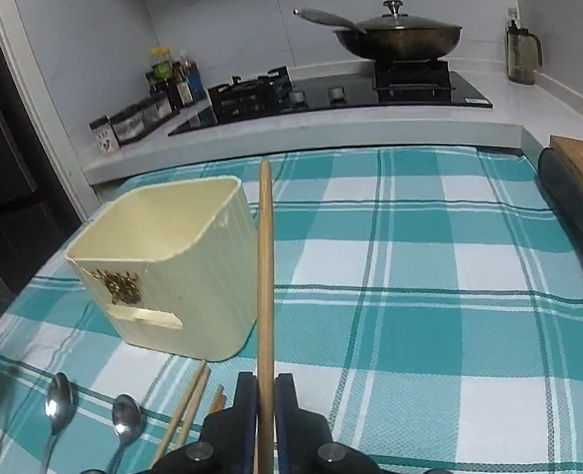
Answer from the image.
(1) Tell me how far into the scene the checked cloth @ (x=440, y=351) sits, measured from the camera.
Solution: Looks like 27 centimetres.
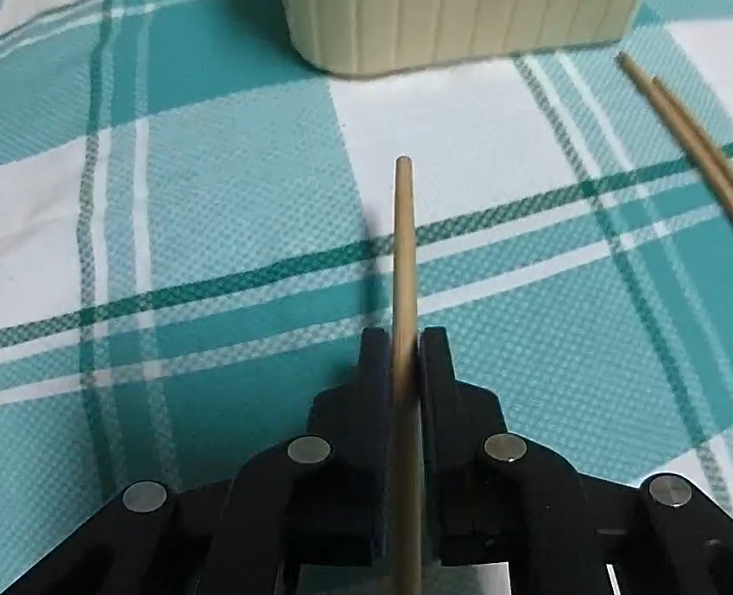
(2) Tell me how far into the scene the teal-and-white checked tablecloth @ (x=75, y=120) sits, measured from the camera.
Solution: Looks like 19 centimetres.
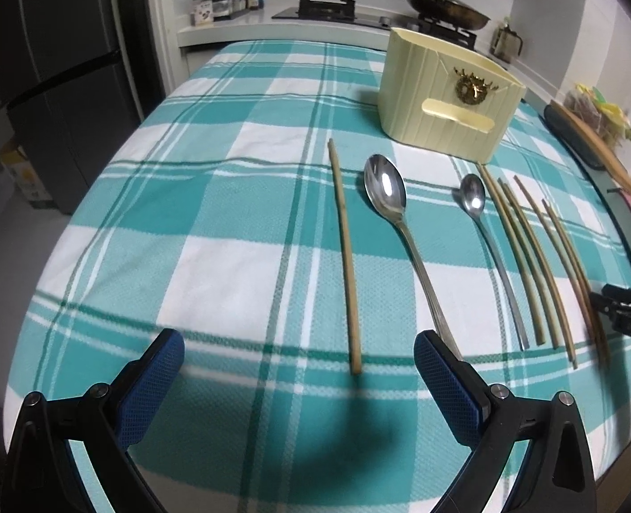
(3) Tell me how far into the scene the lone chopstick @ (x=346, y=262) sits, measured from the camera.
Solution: Looks like 20 centimetres.
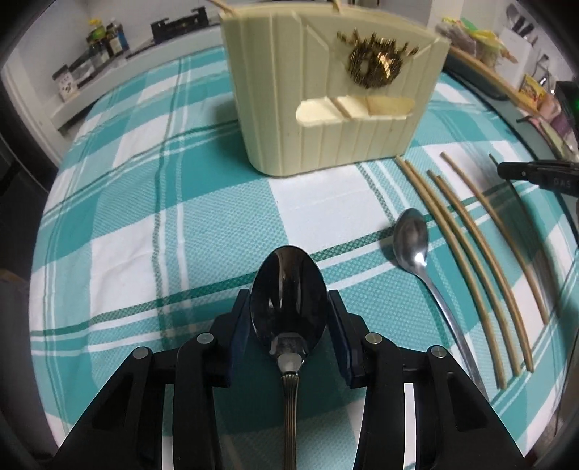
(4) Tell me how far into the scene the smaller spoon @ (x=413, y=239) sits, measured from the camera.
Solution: Looks like 13 centimetres.
